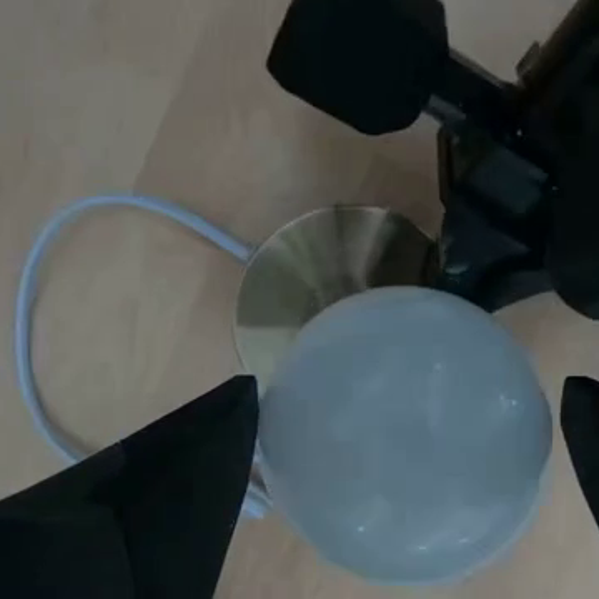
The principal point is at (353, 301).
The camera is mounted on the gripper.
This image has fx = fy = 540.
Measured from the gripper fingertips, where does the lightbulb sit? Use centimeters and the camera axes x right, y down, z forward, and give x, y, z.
(-0.1, 0.3, -1.1)
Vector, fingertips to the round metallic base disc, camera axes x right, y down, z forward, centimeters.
(-1.5, -4.1, 12.3)
